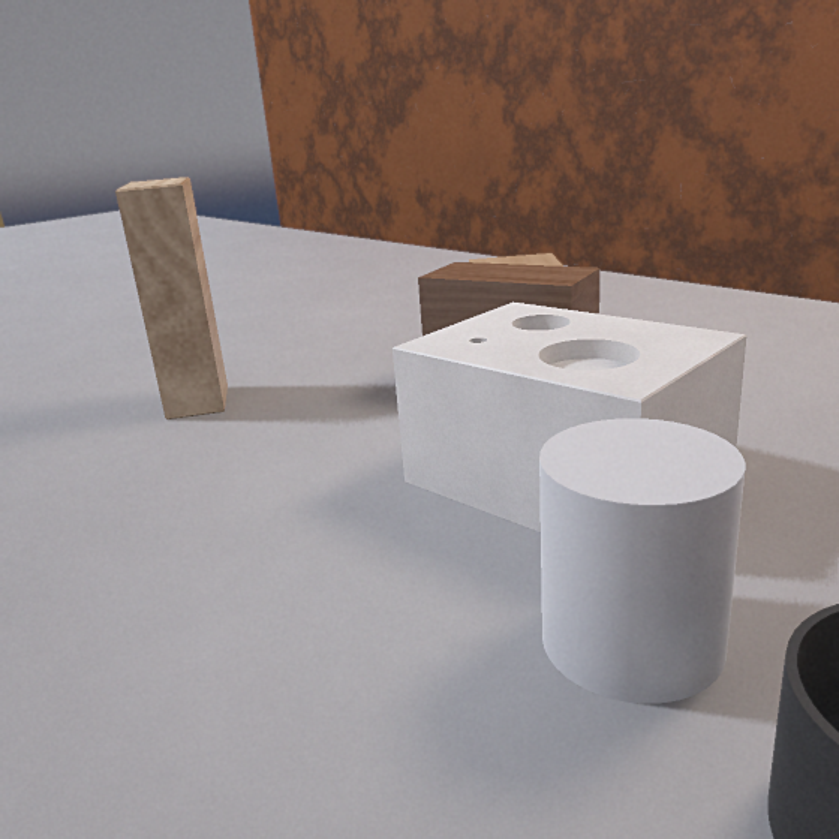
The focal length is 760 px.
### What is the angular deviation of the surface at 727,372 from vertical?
0 degrees

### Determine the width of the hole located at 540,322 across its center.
0.8 in

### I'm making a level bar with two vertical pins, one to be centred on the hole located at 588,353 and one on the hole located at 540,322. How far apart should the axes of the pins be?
1.5 in

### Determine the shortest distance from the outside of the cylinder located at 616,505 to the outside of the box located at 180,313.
7.7 in

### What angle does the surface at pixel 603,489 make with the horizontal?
0 degrees

